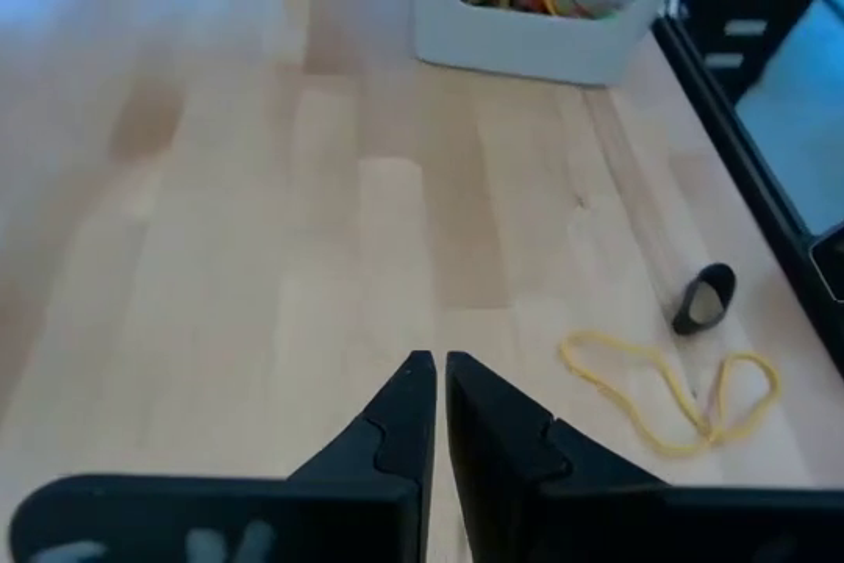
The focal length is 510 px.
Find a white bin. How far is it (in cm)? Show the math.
Position in the image: (508, 41)
Edges: (414, 42), (636, 42)
Apparent size = 636 - 414 = 222 px
Real size ≈ 17.5 cm
Distance = focal length * real size / apparent size = 510 * 17.5 / 222 = 40.2 cm
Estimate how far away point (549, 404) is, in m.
0.28
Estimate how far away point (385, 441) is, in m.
0.07
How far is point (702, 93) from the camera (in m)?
0.43
